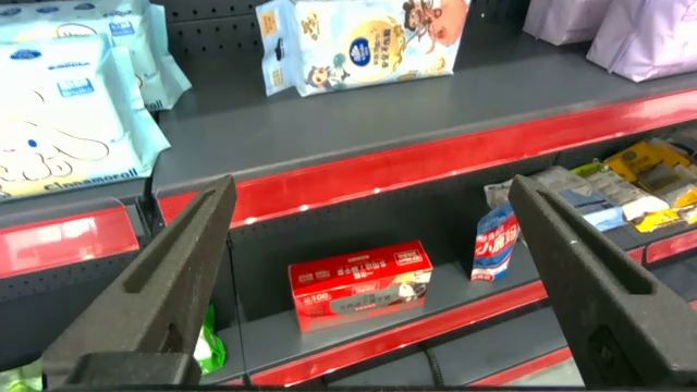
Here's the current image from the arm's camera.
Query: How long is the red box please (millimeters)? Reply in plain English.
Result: I'd put the red box at 238 mm.
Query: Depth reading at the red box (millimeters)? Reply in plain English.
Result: About 594 mm.
